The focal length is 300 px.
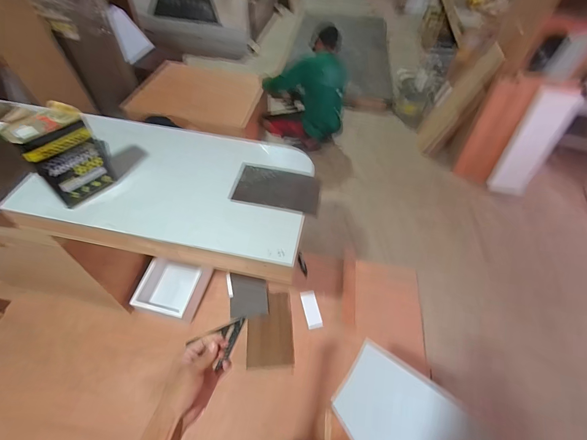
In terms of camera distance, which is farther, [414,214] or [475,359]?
[414,214]

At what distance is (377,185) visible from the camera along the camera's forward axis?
249.5 centimetres

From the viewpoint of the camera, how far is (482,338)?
1.647 meters

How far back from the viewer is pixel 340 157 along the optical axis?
8.616ft

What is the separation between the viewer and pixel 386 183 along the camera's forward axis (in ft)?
8.130

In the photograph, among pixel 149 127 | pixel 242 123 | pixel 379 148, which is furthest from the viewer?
pixel 379 148

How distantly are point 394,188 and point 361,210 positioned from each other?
1.108ft

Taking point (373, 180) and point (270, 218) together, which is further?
point (373, 180)

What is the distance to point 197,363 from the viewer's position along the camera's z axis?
487 millimetres

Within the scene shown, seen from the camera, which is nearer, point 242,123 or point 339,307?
point 339,307

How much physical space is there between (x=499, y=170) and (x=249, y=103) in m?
2.099

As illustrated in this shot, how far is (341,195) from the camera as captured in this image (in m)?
2.189

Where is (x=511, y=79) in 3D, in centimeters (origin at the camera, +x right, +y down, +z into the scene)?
(155.8, -100.4, 211.5)

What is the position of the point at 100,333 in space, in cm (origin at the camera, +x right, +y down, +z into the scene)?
(-94.4, 55.4, 144.9)

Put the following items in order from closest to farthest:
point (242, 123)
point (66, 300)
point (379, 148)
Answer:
point (66, 300) → point (242, 123) → point (379, 148)

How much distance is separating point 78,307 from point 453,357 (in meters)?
2.047

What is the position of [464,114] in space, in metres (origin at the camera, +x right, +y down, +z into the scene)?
(1.413, -0.872, 2.454)

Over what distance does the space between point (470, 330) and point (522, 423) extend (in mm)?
454

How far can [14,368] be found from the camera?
1390 mm

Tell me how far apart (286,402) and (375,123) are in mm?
2171

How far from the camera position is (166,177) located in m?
1.083

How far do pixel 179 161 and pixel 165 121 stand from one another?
0.547m

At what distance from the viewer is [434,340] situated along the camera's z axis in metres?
1.757
